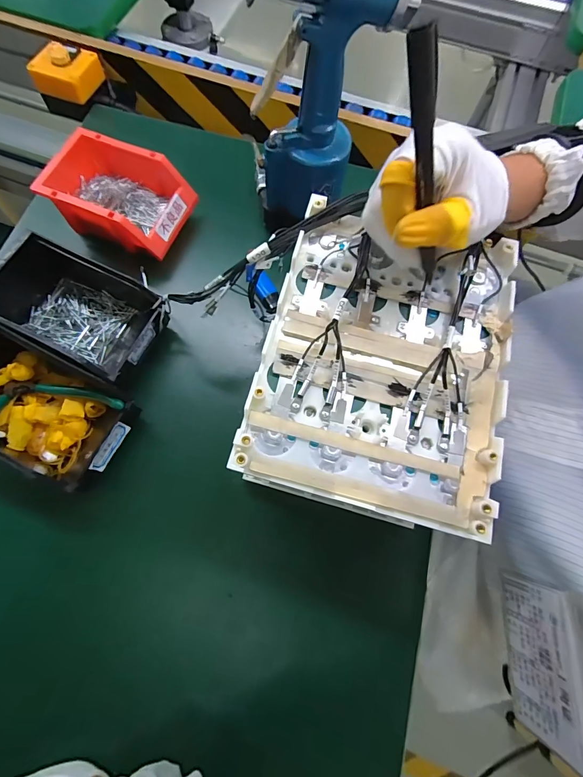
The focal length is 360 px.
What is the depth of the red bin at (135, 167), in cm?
46.2
